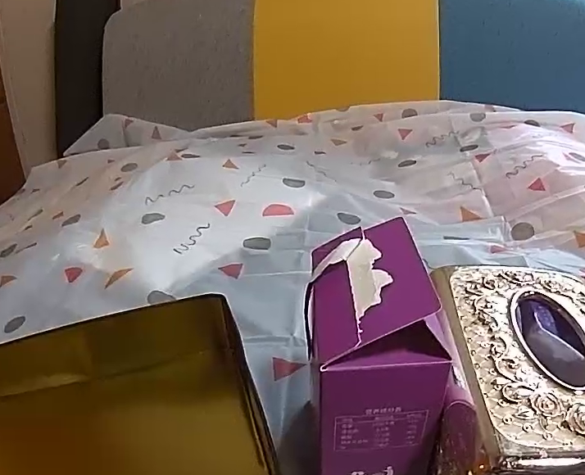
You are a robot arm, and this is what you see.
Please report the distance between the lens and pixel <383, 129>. From the viewpoint of this photo, pixel <383, 129> is 36.2 in away.
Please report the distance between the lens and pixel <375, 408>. From the viewpoint of this photo, pixel <375, 408> is 8.5 in away.
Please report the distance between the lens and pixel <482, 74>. From the viewpoint of this photo, pixel <482, 74> is 37.3 in away.
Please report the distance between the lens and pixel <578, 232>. From the viewpoint of this photo, pixel <578, 232> is 21.3 in away.
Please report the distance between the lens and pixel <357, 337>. From the viewpoint of this photo, pixel <357, 337> is 8.1 in away.
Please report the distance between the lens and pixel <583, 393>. From the viewpoint of this photo, pixel <583, 393> is 7.8 in away.
